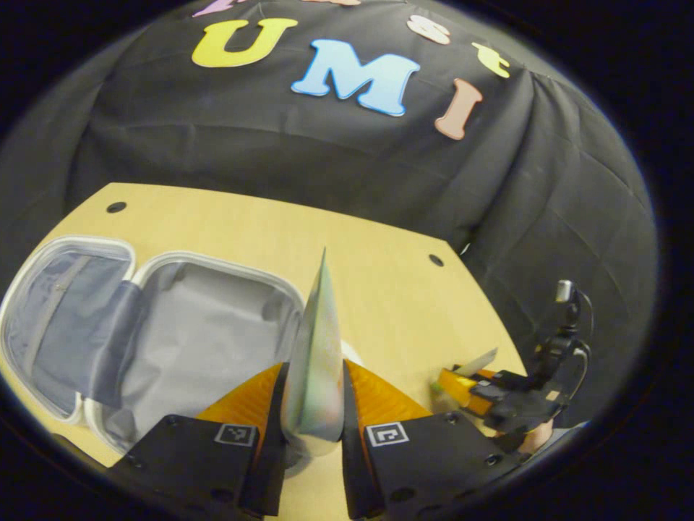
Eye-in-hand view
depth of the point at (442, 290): 21 inches
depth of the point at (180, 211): 17 inches
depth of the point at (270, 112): 22 inches
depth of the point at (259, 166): 26 inches
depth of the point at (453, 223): 36 inches
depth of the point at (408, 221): 35 inches
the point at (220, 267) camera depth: 10 inches
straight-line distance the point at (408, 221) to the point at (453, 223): 9 inches
